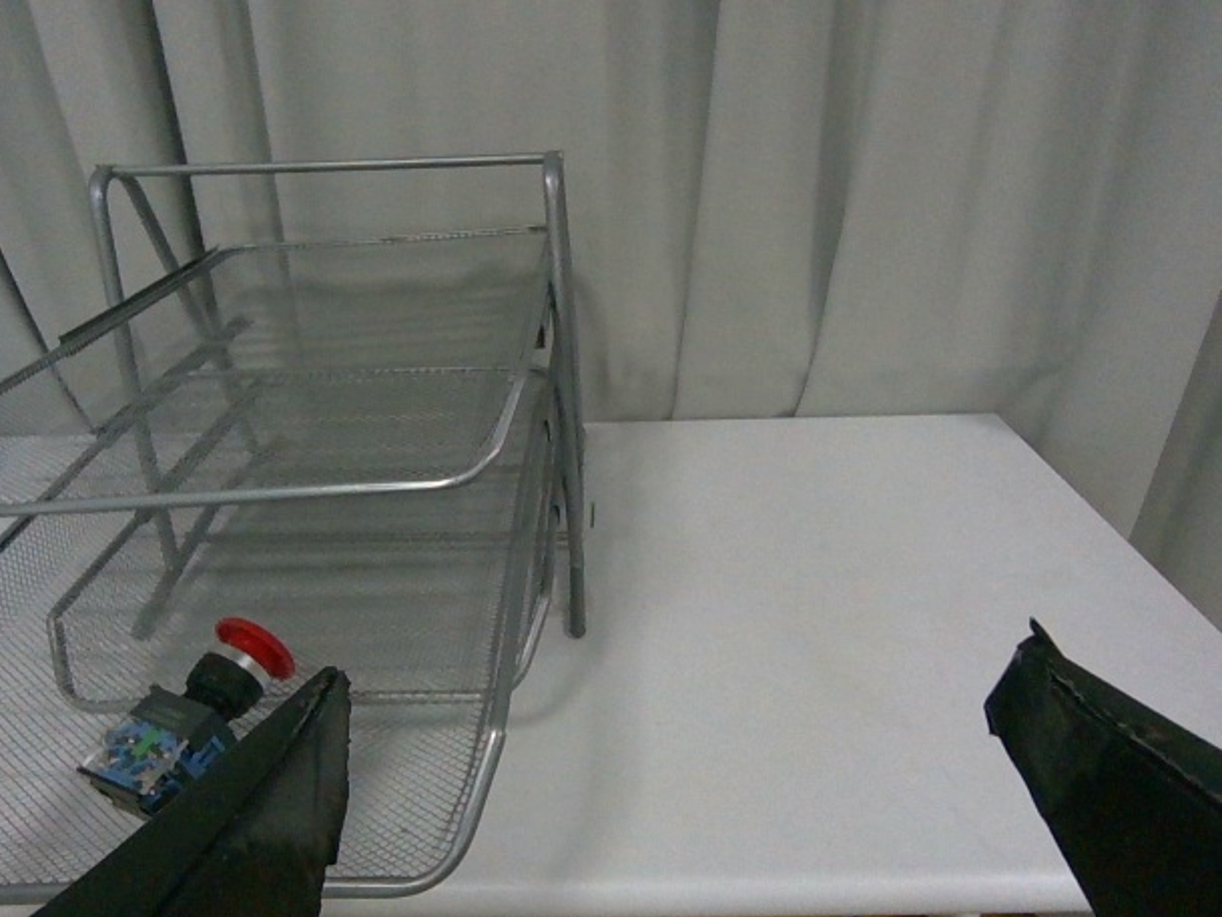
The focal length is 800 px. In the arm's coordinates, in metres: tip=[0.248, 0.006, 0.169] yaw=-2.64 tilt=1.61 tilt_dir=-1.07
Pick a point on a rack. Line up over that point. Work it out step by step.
Rack: at (462, 823)
Going straight down, the gripper lands: below the image
Offset right in the image ≈ -0.051 m
Offset up in the image ≈ 0.101 m
Image right, in the arm's axes = (cos(yaw), sin(yaw)) = (cos(-2.64), sin(-2.64)) = (-0.877, -0.481)
Image up, in the arm's axes = (-sin(yaw), cos(yaw)) = (0.481, -0.877)
Move = offset right × image right + offset up × image up = -0.051 × (-0.877, -0.481) + 0.101 × (0.481, -0.877) = (0.093, -0.064) m
Goal = tip + move = (0.248, 0.006) + (0.093, -0.064) = (0.341, -0.058) m
Distance to move = √(0.093² + (-0.064)²) = 0.113 m
Lined up already (within 0.02 m)? 0.113 ≥ 0.02, so no
